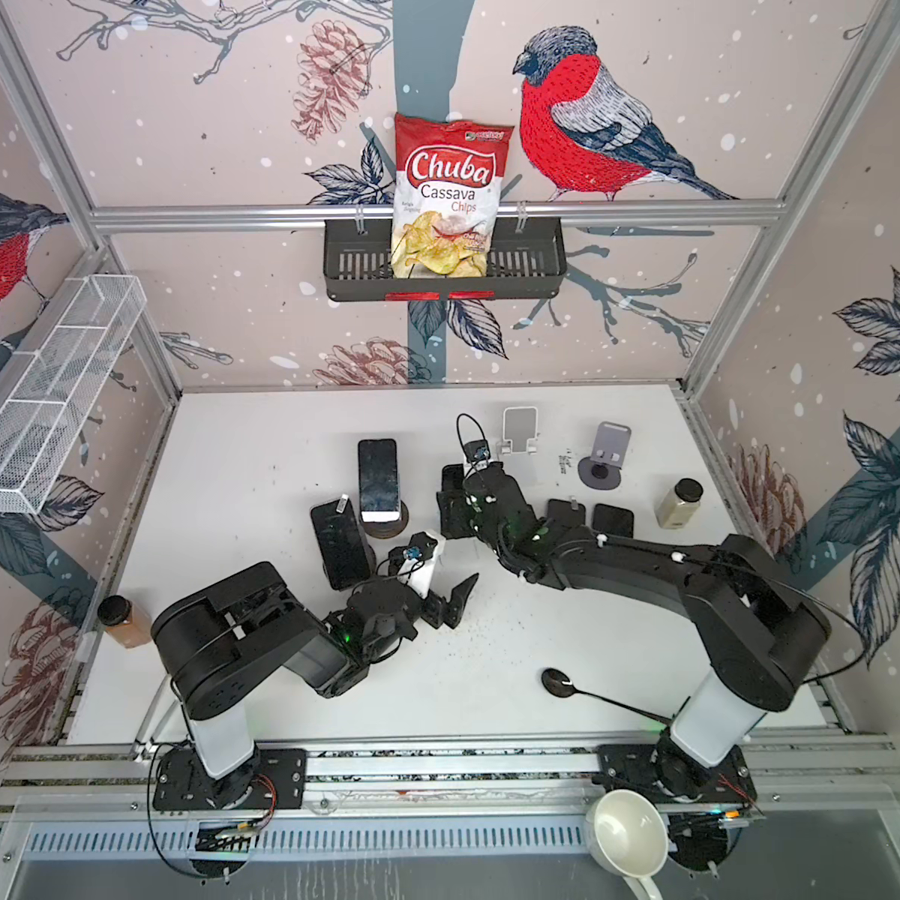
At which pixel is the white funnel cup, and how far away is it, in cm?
(625, 834), 69.7 cm
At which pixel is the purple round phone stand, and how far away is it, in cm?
(610, 444), 102.5 cm
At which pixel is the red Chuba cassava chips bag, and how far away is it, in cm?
(448, 172), 84.4 cm
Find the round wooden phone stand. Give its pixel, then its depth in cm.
(390, 528), 98.1 cm
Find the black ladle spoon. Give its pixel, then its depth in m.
(557, 683), 0.812 m
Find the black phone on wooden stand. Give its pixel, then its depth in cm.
(378, 459), 96.2 cm
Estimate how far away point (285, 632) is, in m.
0.494
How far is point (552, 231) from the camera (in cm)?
95.1
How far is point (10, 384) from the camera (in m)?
0.738
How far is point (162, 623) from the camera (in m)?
0.492
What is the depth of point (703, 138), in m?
0.886
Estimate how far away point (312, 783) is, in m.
0.753
